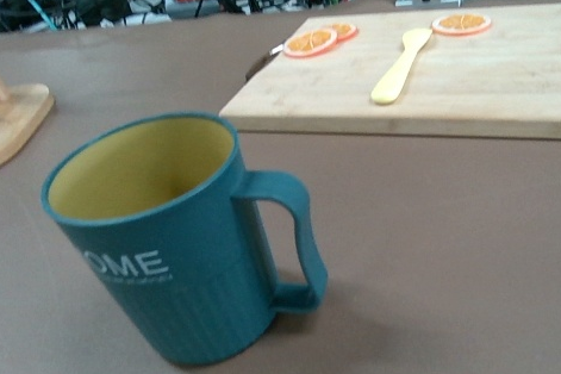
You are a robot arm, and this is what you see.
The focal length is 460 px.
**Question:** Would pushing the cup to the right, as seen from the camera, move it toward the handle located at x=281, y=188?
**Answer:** yes

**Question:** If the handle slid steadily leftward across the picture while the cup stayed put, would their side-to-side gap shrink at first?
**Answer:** yes

